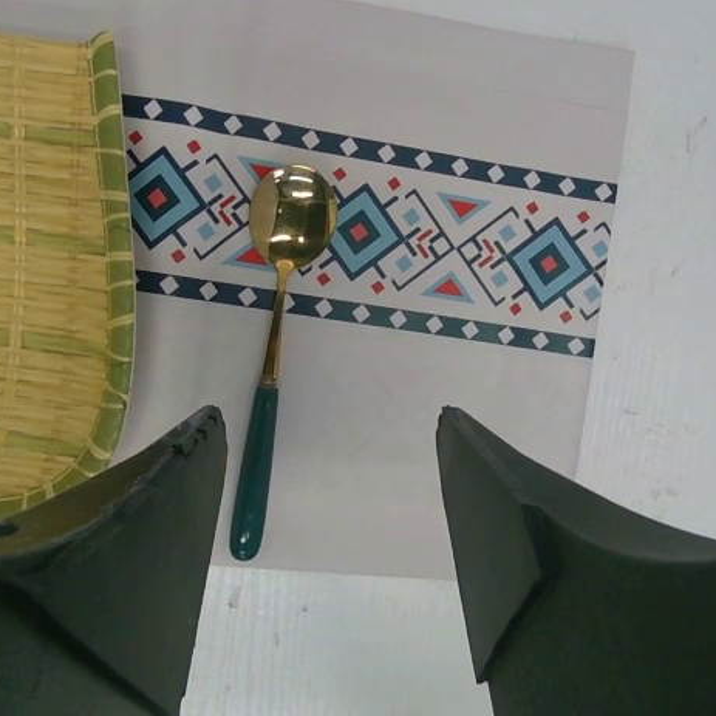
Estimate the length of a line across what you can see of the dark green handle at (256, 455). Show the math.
Physical size ≈ 8.5 cm
Opposite edges: (243, 560), (265, 385)
Size in the image = sqrt((265 - 243)^2 + (560 - 385)^2) = 176 px
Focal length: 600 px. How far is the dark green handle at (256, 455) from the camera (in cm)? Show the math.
Distance = focal length * physical size / size in the image = 600 * 8.5 / 176 = 29.0 cm
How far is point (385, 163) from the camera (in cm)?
28.9
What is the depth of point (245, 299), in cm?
28.6
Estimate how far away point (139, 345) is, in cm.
28.2
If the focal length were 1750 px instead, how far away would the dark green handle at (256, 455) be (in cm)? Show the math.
Distance = focal length * physical size / size in the image = 1750 * 8.5 / 176 = 84.5 cm
